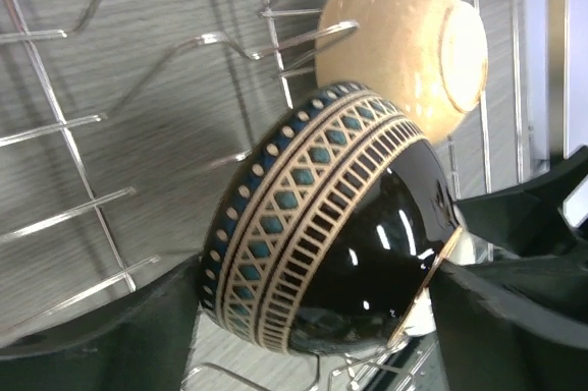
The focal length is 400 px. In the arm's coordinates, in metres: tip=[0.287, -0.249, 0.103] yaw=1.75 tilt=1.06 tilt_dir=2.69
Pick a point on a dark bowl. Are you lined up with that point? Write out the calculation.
Dark bowl: pixel (333, 226)
Where the gripper would land, going straight down: (194, 236)
Gap right in the image ≈ -0.026 m (measured parallel to the ground, though from here the point appears right of the landing spot)
Gap up in the image ≈ 0.019 m
Image right, in the arm's axes = (cos(yaw), sin(yaw)) = (cos(1.75), sin(1.75)) = (-0.178, 0.984)
Image up, in the arm's axes = (-sin(yaw), cos(yaw)) = (-0.984, -0.178)
Move = gap right × image right + gap up × image up = -0.026 × (-0.178, 0.984) + 0.019 × (-0.984, -0.178) = (-0.014, -0.029) m
New position = tip + move = (0.287, -0.249) + (-0.014, -0.029) = (0.273, -0.278) m
Length of the move = √((-0.014)² + (-0.029)²) = 0.032 m
Lined up (within 0.02 m)? 0.032 ≥ 0.02, so no
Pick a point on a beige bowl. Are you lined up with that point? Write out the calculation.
Beige bowl: pixel (418, 48)
Where the gripper would land, going straight down: (194, 236)
Gap right in the image ≈ 0.064 m
Gap up in the image ≈ 0.091 m
Image right, in the arm's axes = (cos(yaw), sin(yaw)) = (cos(1.75), sin(1.75)) = (-0.178, 0.984)
Image up, in the arm's axes = (-sin(yaw), cos(yaw)) = (-0.984, -0.178)
Move = gap right × image right + gap up × image up = 0.064 × (-0.178, 0.984) + 0.091 × (-0.984, -0.178) = (-0.101, 0.047) m
New position = tip + move = (0.287, -0.249) + (-0.101, 0.047) = (0.186, -0.202) m
Length of the move = √((-0.101)² + 0.047²) = 0.111 m
Lined up (within 0.02 m)? 0.111 ≥ 0.02, so no
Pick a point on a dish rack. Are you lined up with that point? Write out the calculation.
Dish rack: pixel (336, 381)
Where the gripper would land, going straight down: (194, 236)
Gap right in the image ≈ 0.122 m
Gap up in the image ≈ -0.131 m
Image right, in the arm's axes = (cos(yaw), sin(yaw)) = (cos(1.75), sin(1.75)) = (-0.178, 0.984)
Image up, in the arm's axes = (-sin(yaw), cos(yaw)) = (-0.984, -0.178)
Move = gap right × image right + gap up × image up = 0.122 × (-0.178, 0.984) + (-0.131) × (-0.984, -0.178) = (0.107, 0.143) m
New position = tip + move = (0.287, -0.249) + (0.107, 0.143) = (0.394, -0.106) m
Length of the move = √(0.107² + 0.143²) = 0.179 m
Lined up (within 0.02 m)? 0.179 ≥ 0.02, so no
